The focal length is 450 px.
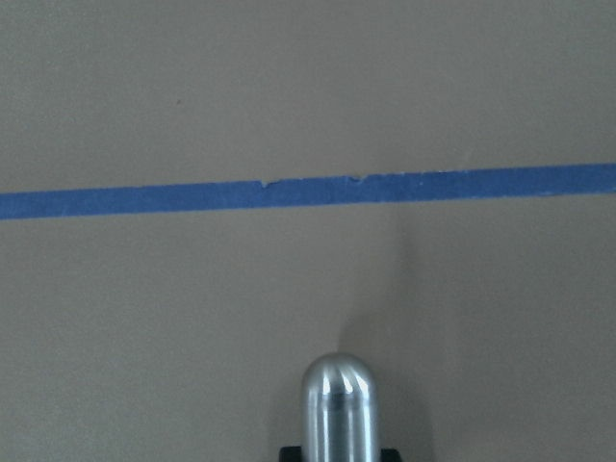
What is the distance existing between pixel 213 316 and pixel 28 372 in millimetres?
77

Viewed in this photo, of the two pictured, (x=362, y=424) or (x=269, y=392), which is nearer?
(x=362, y=424)

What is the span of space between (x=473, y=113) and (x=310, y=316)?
8.9 centimetres

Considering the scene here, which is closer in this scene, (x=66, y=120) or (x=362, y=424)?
(x=362, y=424)

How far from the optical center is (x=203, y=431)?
0.541ft

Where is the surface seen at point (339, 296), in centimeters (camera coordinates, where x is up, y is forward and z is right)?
(-2.2, 15.7, 1.1)

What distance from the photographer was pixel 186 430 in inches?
6.52

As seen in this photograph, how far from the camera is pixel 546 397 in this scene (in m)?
0.15

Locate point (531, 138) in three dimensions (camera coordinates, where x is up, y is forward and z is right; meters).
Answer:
(0.032, 0.148, 0.074)

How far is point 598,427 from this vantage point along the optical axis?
5.95 inches

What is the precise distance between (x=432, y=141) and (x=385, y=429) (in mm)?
102

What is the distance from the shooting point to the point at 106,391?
6.61 inches

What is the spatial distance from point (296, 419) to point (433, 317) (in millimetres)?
61

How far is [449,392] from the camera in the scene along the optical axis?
15.5cm

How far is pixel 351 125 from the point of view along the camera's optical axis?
0.505 ft

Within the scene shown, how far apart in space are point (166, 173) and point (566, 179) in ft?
0.45

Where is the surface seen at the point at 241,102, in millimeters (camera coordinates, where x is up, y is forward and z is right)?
(46, 157, -24)

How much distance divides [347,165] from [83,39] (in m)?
0.11

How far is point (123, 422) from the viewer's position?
0.551 feet

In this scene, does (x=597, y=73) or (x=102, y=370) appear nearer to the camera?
(x=597, y=73)

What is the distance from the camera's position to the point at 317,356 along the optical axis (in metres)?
0.16
